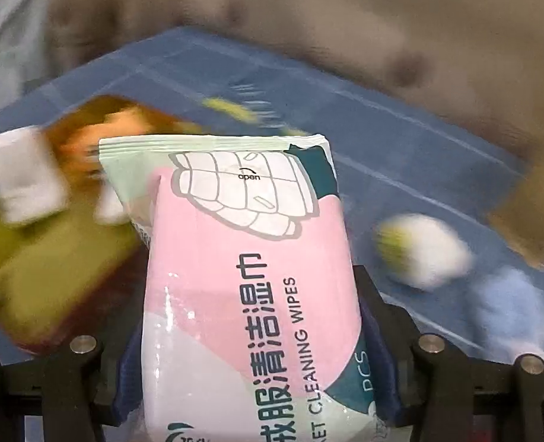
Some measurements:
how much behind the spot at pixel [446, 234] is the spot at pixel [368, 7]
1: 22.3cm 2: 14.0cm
2
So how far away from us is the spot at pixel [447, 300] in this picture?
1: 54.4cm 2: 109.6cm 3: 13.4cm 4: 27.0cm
4
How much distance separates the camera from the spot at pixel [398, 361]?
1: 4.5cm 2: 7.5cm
2
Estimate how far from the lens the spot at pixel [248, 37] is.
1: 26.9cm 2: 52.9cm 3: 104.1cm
2
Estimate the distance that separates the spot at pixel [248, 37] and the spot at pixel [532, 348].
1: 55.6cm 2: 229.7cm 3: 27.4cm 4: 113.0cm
1
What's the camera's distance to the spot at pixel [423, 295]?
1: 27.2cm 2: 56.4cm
1
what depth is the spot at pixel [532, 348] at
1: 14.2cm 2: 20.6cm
2
